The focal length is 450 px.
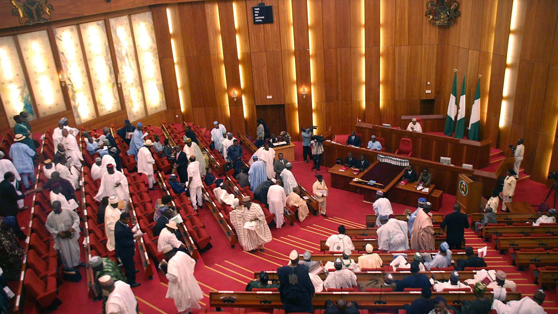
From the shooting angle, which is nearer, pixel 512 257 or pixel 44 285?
pixel 44 285

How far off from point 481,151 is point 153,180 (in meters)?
8.39

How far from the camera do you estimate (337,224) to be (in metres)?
10.4

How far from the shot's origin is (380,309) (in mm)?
5863

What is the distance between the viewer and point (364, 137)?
14453mm

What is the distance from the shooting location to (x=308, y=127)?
54.9 feet

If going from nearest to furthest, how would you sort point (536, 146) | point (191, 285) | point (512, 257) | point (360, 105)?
point (191, 285) → point (512, 257) → point (536, 146) → point (360, 105)

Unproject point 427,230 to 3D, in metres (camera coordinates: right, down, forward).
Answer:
(2.67, 1.32, 8.06)

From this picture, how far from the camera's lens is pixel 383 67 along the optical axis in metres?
15.9

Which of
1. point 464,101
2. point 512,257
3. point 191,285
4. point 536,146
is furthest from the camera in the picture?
point 464,101

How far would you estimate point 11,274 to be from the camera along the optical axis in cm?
612

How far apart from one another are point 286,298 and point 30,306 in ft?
11.5

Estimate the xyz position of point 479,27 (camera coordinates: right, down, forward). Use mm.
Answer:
(5943, -3854, 13242)

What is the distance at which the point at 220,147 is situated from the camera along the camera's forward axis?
13586 mm

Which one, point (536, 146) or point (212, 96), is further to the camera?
point (212, 96)

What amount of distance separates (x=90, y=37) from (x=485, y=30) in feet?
38.7

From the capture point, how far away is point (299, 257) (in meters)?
7.74

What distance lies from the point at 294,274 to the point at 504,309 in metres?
2.64

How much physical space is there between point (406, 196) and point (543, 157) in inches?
143

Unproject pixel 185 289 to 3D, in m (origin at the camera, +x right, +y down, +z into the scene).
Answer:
(-1.25, 1.77, 5.98)

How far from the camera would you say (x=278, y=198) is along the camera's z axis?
9.46m

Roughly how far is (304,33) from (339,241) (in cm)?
985

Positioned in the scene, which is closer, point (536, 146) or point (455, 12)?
point (536, 146)
